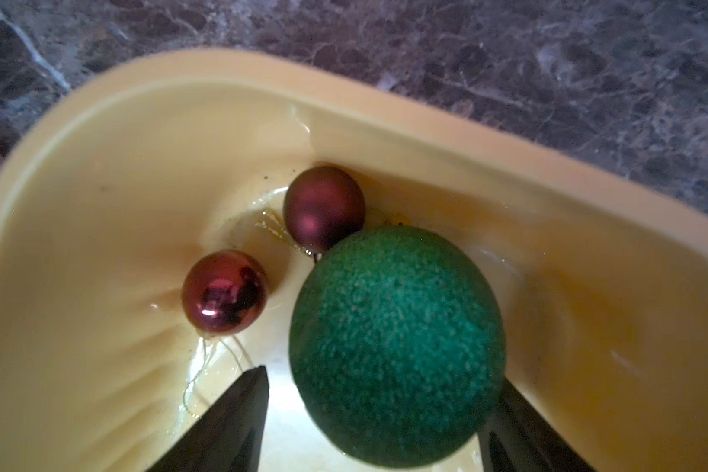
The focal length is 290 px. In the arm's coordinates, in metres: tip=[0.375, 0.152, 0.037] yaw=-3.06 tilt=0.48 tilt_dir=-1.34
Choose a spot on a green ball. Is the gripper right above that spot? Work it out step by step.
Green ball: pixel (398, 339)
Spot straight below the gripper: (369, 385)
Offset right in the picture ≈ 0.009 m
Offset up in the picture ≈ 0.024 m
Picture right, in the arm's axes = (cos(yaw), sin(yaw)) = (cos(-3.06), sin(-3.06)) = (-0.997, -0.082)
Picture up, in the arm's axes = (-sin(yaw), cos(yaw)) = (0.082, -0.997)
Move = offset right × picture right + offset up × picture up = 0.009 × (-0.997, -0.082) + 0.024 × (0.082, -0.997) = (-0.007, -0.025) m
Goal = tip + move = (0.375, 0.152) + (-0.007, -0.025) = (0.368, 0.127) m
Distance to move = √((-0.007)² + (-0.025)²) = 0.026 m
Lined up (within 0.02 m)? 0.026 ≥ 0.02, so no
